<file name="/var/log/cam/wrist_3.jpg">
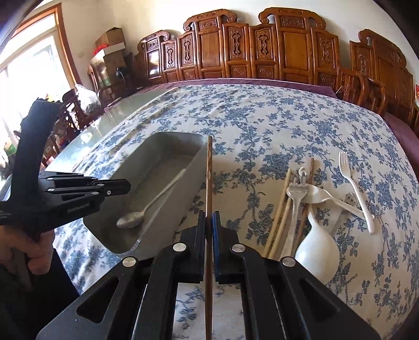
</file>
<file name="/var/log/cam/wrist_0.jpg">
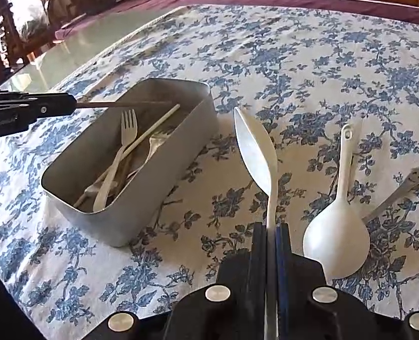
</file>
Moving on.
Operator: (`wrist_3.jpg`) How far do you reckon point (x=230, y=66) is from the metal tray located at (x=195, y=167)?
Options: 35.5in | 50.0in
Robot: 50.0in
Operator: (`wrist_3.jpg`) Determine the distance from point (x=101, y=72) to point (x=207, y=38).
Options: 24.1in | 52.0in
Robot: 52.0in
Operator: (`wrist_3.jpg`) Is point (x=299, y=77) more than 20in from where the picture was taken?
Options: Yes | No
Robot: Yes
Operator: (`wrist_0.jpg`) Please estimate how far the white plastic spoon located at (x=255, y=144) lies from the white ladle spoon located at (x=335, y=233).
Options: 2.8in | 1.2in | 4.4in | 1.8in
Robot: 4.4in
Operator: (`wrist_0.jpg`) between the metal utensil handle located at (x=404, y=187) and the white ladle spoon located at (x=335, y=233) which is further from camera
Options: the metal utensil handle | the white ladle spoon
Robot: the metal utensil handle
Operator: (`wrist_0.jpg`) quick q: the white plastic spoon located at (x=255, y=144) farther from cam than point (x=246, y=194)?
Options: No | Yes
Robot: No
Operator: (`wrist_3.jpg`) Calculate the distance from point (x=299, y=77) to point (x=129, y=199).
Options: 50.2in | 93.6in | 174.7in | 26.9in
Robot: 50.2in
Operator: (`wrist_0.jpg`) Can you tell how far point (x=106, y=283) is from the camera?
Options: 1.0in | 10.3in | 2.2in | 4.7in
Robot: 10.3in
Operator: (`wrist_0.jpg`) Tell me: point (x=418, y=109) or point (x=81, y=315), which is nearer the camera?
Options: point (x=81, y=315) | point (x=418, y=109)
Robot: point (x=81, y=315)
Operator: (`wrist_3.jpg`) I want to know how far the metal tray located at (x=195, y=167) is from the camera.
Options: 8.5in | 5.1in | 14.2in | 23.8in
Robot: 8.5in
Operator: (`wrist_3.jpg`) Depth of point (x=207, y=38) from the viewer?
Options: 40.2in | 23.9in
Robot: 40.2in
